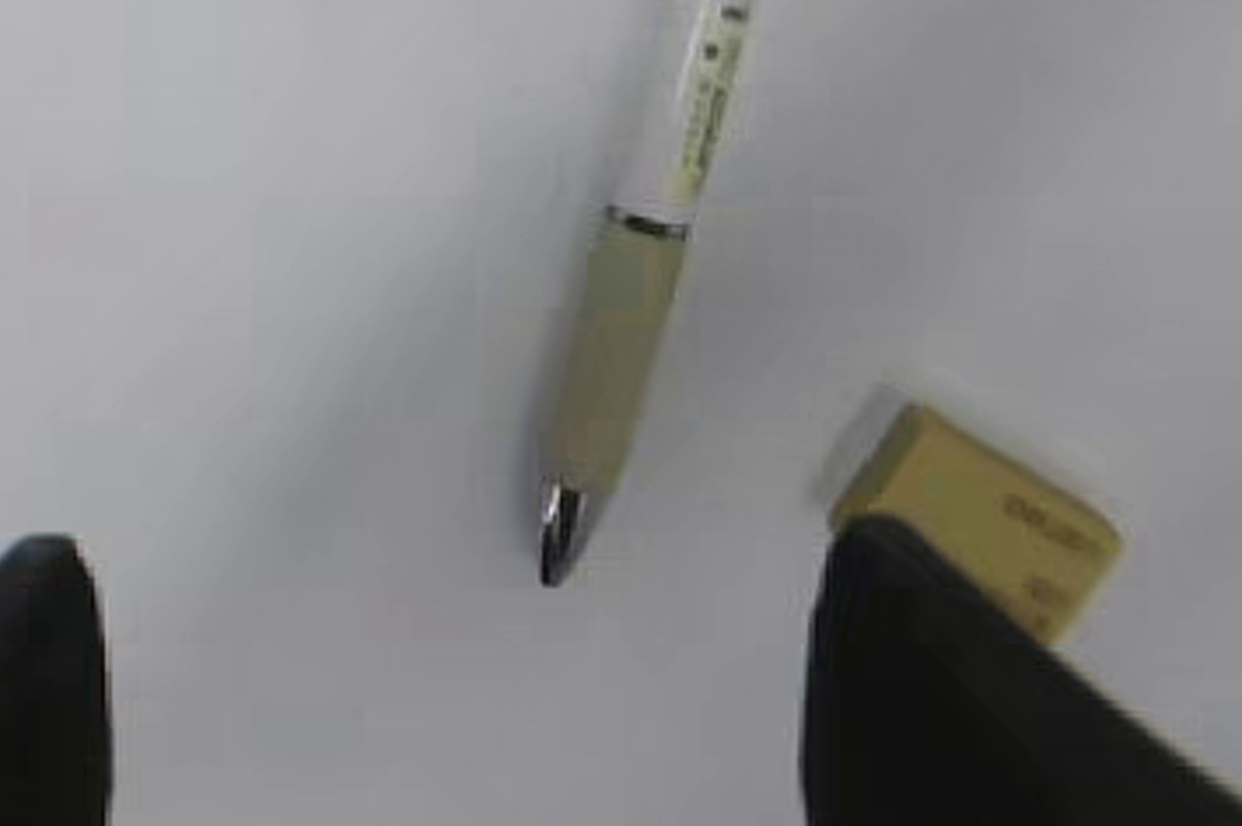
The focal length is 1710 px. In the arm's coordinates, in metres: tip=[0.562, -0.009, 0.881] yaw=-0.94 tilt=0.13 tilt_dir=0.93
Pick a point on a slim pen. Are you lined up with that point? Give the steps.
Slim pen: at (704, 99)
Where the gripper would land: (484, 248)
Error right in the image: about 0.028 m
Error up in the image: about 0.021 m
Image right, in the arm's axes = (cos(yaw), sin(yaw)) = (cos(-0.94), sin(-0.94)) = (0.590, -0.808)
Image up, in the arm's axes = (-sin(yaw), cos(yaw)) = (0.808, 0.590)
Move = error right * image right + error up * image up = 0.028 * (0.590, -0.808) + 0.021 * (0.808, 0.590) = (0.033, -0.010) m
New position = tip + move = (0.562, -0.009) + (0.033, -0.010) = (0.595, -0.019) m
Distance to move = sqrt(0.033^2 + (-0.010)^2) = 0.034 m
Lined up (within 0.02 m)? 0.034 >= 0.02, so no
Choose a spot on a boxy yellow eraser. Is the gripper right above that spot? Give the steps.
Boxy yellow eraser: at (974, 516)
Where the gripper would land: (484, 248)
Error right in the image: about 0.065 m
Error up in the image: about -0.034 m
Image right, in the arm's axes = (cos(yaw), sin(yaw)) = (cos(-0.94), sin(-0.94)) = (0.590, -0.808)
Image up, in the arm's axes = (-sin(yaw), cos(yaw)) = (0.808, 0.590)
Move = error right * image right + error up * image up = 0.065 * (0.590, -0.808) + (-0.034) * (0.808, 0.590) = (0.011, -0.073) m
New position = tip + move = (0.562, -0.009) + (0.011, -0.073) = (0.573, -0.082) m
Distance to move = sqrt(0.011^2 + (-0.073)^2) = 0.074 m
Lined up (within 0.02 m)? 0.074 >= 0.02, so no
